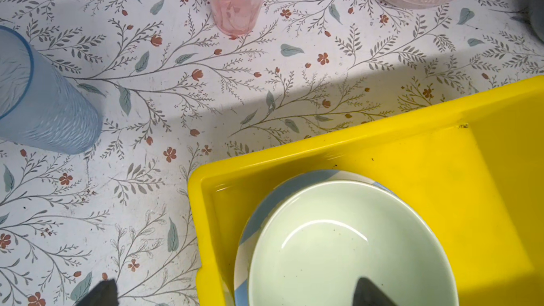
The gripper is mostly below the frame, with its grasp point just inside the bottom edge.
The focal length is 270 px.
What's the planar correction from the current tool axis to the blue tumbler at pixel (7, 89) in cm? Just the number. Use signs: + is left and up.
[22.5, 0.5]
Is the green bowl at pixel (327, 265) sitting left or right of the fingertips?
right
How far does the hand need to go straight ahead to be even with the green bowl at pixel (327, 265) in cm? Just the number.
11.8
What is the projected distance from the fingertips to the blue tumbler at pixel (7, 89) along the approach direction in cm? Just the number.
21.1
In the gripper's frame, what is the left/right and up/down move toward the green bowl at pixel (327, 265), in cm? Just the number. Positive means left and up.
[-9.2, -12.8]
